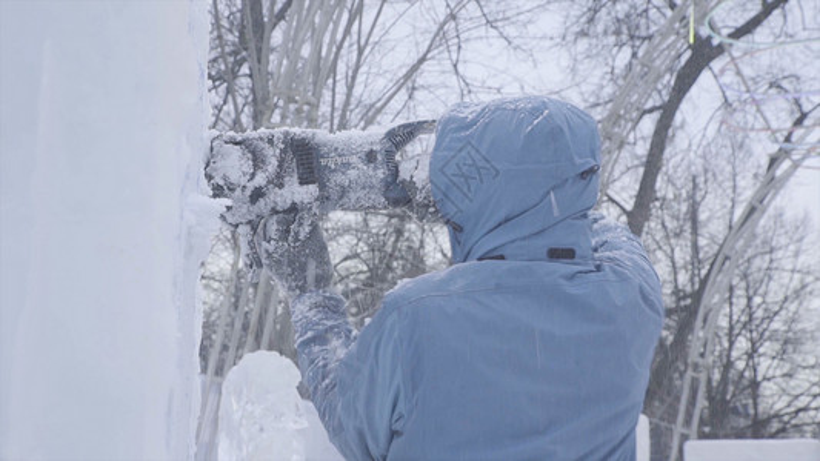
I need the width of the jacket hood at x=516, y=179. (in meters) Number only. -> 0.31
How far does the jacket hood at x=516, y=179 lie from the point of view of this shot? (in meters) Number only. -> 2.39
